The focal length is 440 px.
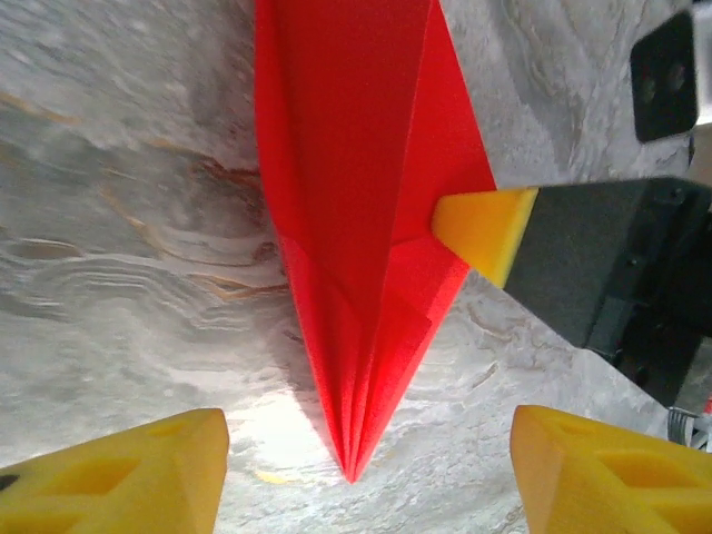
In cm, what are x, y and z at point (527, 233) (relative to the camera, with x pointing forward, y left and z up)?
(14.3, -5.4, 1.1)

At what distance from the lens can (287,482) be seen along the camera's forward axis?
7.02 inches

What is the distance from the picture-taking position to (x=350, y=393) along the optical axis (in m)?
0.172

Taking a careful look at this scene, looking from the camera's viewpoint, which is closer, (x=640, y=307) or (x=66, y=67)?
(x=66, y=67)

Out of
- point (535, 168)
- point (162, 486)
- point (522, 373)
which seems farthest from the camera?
point (522, 373)

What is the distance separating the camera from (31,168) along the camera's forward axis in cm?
11.4

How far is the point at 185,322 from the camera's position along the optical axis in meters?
0.144

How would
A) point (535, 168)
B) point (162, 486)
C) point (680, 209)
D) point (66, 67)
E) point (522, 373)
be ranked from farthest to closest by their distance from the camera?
point (522, 373), point (535, 168), point (680, 209), point (66, 67), point (162, 486)

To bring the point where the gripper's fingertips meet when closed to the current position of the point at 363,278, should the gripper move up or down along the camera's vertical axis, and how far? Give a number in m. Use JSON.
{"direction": "up", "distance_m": 0.031}

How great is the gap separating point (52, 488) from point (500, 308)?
231mm

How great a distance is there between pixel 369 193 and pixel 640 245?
0.090 m

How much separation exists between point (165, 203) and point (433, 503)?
0.210m

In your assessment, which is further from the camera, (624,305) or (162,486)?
(624,305)

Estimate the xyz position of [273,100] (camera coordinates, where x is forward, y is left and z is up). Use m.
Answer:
(0.149, 0.030, 0.057)

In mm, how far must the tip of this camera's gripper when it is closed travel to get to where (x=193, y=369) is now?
80

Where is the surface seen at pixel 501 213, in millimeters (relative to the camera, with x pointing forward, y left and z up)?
(146, -47, 18)

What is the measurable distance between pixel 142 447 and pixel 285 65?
12.3 centimetres

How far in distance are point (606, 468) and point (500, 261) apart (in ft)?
0.291

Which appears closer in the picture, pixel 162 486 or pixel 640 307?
pixel 162 486

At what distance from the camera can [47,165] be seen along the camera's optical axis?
0.116 metres

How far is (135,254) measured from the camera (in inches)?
5.20

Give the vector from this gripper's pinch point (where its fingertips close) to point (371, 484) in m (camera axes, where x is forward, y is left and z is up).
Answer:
(0.115, -0.003, -0.069)

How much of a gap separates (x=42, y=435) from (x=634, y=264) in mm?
188

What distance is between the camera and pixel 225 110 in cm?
14.3

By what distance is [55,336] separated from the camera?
0.122m

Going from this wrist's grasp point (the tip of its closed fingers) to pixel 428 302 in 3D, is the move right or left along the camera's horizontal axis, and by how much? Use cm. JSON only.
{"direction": "right", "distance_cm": 2.6}

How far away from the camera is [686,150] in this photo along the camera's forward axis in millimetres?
415
